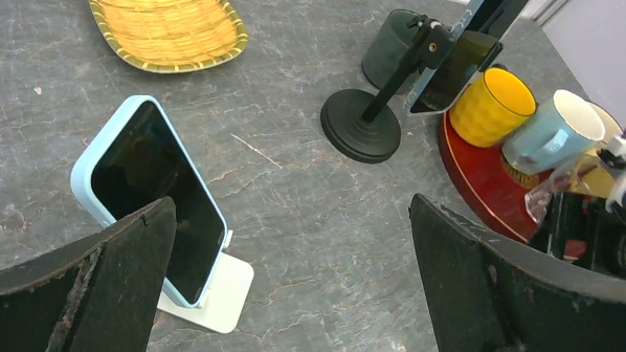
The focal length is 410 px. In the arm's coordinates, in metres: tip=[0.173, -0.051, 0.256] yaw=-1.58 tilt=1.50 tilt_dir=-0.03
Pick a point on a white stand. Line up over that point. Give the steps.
White stand: at (218, 314)
Spot straight below the gripper: (192, 340)
Gap right in the picture ≈ 0.018 m
Gap up in the picture ≈ 0.021 m
Picture right, in the arm's axes = (cos(yaw), sin(yaw)) = (cos(-1.58), sin(-1.58)) = (-0.009, -1.000)
Picture up, in the arm's axes = (-sin(yaw), cos(yaw)) = (1.000, -0.009)
Move = gap right · picture right + gap up · picture up = 0.018 · (-0.009, -1.000) + 0.021 · (1.000, -0.009) = (0.021, -0.018) m
Target = tip + move = (0.173, -0.051) + (0.021, -0.018) = (0.194, -0.069) m
Length of the move = √(0.021² + (-0.018)²) = 0.028 m
Lined up before the move (within 0.02 m)? 0.028 ≥ 0.02, so no
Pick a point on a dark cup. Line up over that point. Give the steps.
Dark cup: at (392, 42)
Spot straight below the gripper: (192, 340)
Gap right in the picture ≈ 0.197 m
Gap up in the picture ≈ 0.366 m
Picture right, in the arm's axes = (cos(yaw), sin(yaw)) = (cos(-1.58), sin(-1.58)) = (-0.009, -1.000)
Picture up, in the arm's axes = (-sin(yaw), cos(yaw)) = (1.000, -0.009)
Move = gap right · picture right + gap up · picture up = 0.197 · (-0.009, -1.000) + 0.366 · (1.000, -0.009) = (0.364, -0.200) m
Target = tip + move = (0.173, -0.051) + (0.364, -0.200) = (0.537, -0.251) m
Length of the move = √(0.364² + (-0.200)²) = 0.415 m
Lined up before the move (within 0.02 m)? 0.415 ≥ 0.02, so no
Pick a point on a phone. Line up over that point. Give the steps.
Phone: at (498, 1)
Spot straight below the gripper: (192, 340)
Gap right in the picture ≈ 0.195 m
Gap up in the picture ≈ 0.244 m
Picture right, in the arm's axes = (cos(yaw), sin(yaw)) = (cos(-1.58), sin(-1.58)) = (-0.009, -1.000)
Picture up, in the arm's axes = (-sin(yaw), cos(yaw)) = (1.000, -0.009)
Move = gap right · picture right + gap up · picture up = 0.195 · (-0.009, -1.000) + 0.244 · (1.000, -0.009) = (0.242, -0.197) m
Target = tip + move = (0.173, -0.051) + (0.242, -0.197) = (0.415, -0.248) m
Length of the move = √(0.242² + (-0.197)²) = 0.312 m
Lined up before the move (within 0.02 m)? 0.312 ≥ 0.02, so no
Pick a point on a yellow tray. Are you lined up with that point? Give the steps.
Yellow tray: at (161, 16)
Spot straight below the gripper: (192, 340)
Gap right in the picture ≈ -0.095 m
Gap up in the picture ≈ 0.372 m
Picture right, in the arm's axes = (cos(yaw), sin(yaw)) = (cos(-1.58), sin(-1.58)) = (-0.009, -1.000)
Picture up, in the arm's axes = (-sin(yaw), cos(yaw)) = (1.000, -0.009)
Move = gap right · picture right + gap up · picture up = -0.095 · (-0.009, -1.000) + 0.372 · (1.000, -0.009) = (0.373, 0.092) m
Target = tip + move = (0.173, -0.051) + (0.373, 0.092) = (0.546, 0.041) m
Length of the move = √(0.373² + 0.092²) = 0.384 m
Lined up (within 0.02 m)? 0.384 ≥ 0.02, so no
